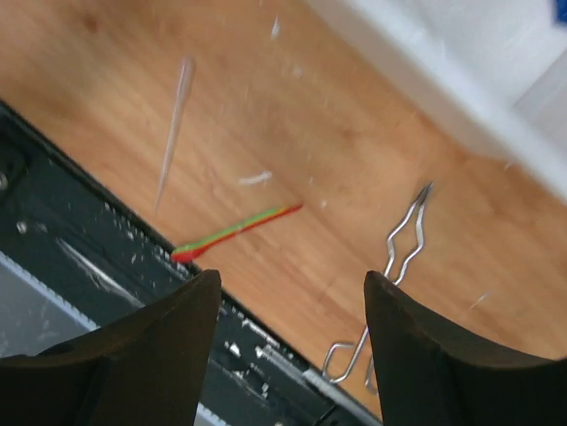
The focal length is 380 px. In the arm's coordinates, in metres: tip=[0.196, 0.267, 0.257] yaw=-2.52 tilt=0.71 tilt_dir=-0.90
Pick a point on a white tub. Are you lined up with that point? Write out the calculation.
White tub: at (522, 88)
Where the gripper would land if lowered vertically: (311, 213)
Gap right in the image ≈ 0.194 m
Gap up in the image ≈ 0.118 m
Image right, in the arm's axes = (cos(yaw), sin(yaw)) = (cos(-2.52), sin(-2.52)) = (-0.813, -0.582)
Image up, in the arm's axes = (-sin(yaw), cos(yaw)) = (0.582, -0.813)
Move = gap right × image right + gap up × image up = 0.194 × (-0.813, -0.582) + 0.118 × (0.582, -0.813) = (-0.089, -0.209) m
Target = tip + move = (0.196, 0.267) + (-0.089, -0.209) = (0.107, 0.058) m
Distance to move = √((-0.089)² + (-0.209)²) = 0.227 m
Lined up (within 0.02 m)? 0.227 ≥ 0.02, so no
